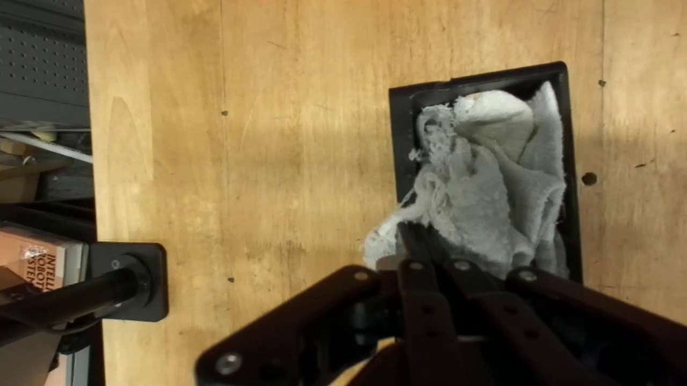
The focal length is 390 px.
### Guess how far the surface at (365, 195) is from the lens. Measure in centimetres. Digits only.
33.4

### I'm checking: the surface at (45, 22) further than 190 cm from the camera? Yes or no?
No

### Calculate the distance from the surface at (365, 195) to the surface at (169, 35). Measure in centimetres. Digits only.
24.0

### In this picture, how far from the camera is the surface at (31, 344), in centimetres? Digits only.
78.9

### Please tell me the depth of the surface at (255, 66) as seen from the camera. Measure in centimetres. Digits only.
35.1

